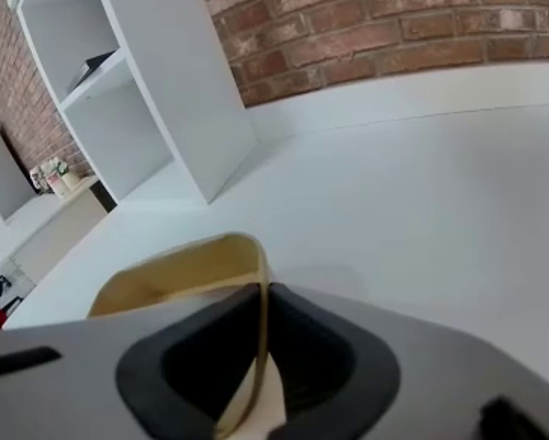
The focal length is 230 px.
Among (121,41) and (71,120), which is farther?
(71,120)

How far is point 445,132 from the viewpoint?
0.993 feet

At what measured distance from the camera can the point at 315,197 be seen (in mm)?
298

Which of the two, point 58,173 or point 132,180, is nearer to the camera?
point 132,180

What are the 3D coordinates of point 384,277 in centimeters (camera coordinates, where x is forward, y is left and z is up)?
(19.2, -9.5, -5.2)

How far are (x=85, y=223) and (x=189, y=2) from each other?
3.427ft

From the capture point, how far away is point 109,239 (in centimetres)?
37.9

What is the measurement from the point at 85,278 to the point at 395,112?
2.047 ft

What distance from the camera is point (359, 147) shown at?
35.0 centimetres

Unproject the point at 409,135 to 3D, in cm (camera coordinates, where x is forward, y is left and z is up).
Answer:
(32.9, -22.5, 13.1)

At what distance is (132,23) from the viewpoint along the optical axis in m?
0.19

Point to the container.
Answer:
[171, 280]

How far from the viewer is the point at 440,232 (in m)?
0.20

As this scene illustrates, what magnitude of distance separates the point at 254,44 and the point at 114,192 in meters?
0.48

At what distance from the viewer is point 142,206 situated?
435 mm

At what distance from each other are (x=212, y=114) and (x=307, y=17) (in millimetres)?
297

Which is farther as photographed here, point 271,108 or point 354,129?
point 271,108

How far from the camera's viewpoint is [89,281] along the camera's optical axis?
306mm
